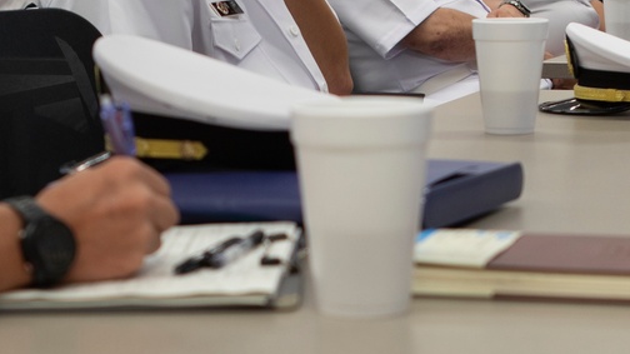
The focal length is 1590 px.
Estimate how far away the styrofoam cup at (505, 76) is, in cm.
201.8
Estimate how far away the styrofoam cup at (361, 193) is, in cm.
107.8
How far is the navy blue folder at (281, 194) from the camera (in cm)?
135.0
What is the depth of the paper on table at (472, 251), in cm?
120.7
